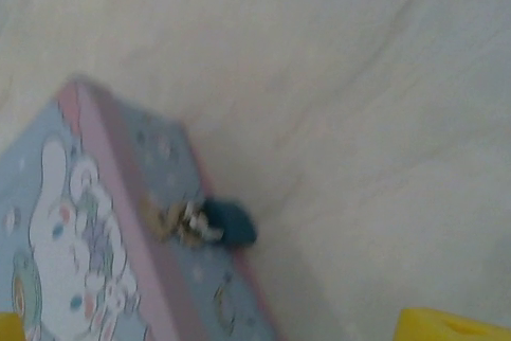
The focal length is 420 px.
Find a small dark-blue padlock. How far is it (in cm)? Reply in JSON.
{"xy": [225, 222], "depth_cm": 19.8}
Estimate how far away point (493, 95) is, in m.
0.162
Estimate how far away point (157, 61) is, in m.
0.280
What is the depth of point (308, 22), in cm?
21.7
